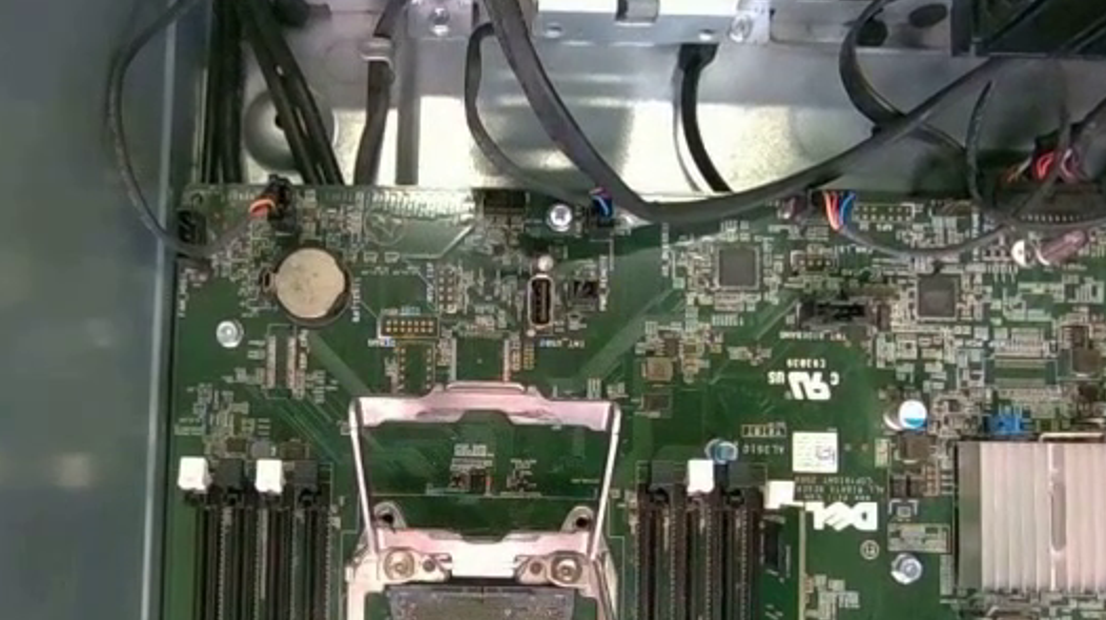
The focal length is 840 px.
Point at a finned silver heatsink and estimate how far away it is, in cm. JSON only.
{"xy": [1048, 515], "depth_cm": 22.7}
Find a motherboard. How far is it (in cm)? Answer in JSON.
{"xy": [844, 469], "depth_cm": 23.8}
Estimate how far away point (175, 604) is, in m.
0.234
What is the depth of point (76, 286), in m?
0.188
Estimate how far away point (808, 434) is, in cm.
23.8
